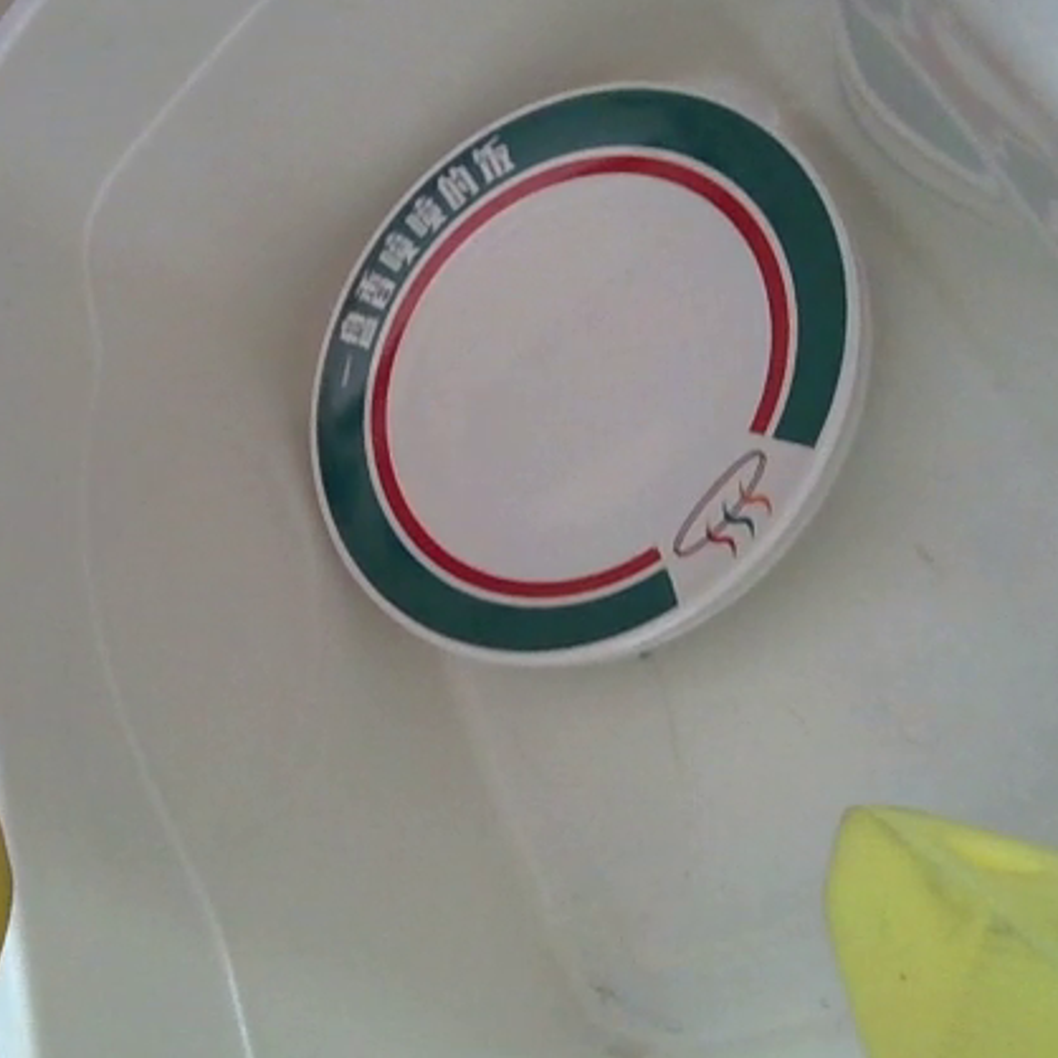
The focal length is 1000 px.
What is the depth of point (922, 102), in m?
0.294
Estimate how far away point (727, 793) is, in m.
0.285
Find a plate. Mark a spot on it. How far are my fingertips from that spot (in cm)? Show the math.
Where the fingertips would meet: pixel (419, 856), depth: about 9.4 cm
Plate: pixel (593, 375), depth: about 30.6 cm
Forward = object depth - fingertip depth = 30.6 - 9.4 = 21.2 cm
Right of the fingertips: about 5.6 cm
Down from the fingertips: about -7.2 cm
Total distance = sqrt(forward^2 + right^2 + down^2) = sqrt(21.2^2 + 5.6^2 + (-7.2)^2) = 23.1 cm
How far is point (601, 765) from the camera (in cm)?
31.1
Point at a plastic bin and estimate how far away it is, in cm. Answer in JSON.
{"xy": [340, 861], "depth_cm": 25.6}
